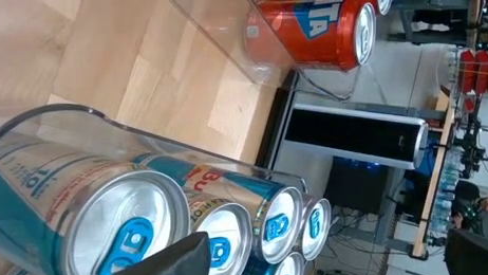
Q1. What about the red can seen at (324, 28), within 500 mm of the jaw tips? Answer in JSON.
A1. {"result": true}

